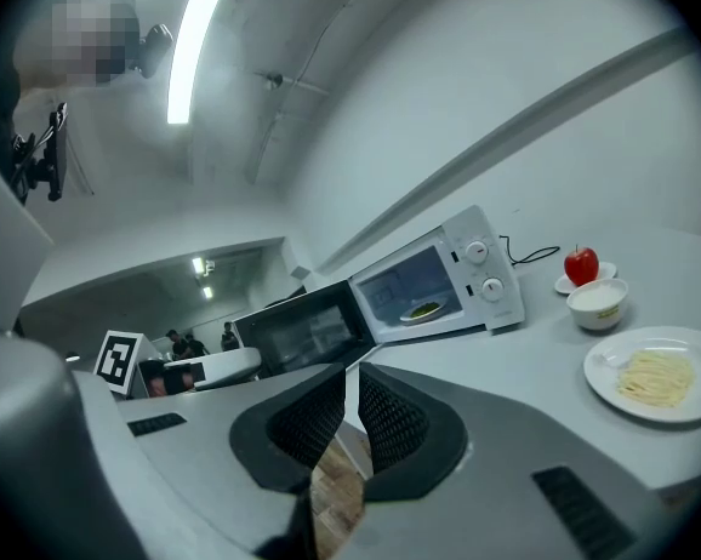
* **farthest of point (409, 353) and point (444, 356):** point (409, 353)
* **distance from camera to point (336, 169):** 167 centimetres
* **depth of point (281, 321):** 44 centimetres
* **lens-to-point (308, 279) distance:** 262 centimetres
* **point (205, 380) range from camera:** 16 centimetres
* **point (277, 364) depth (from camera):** 40 centimetres
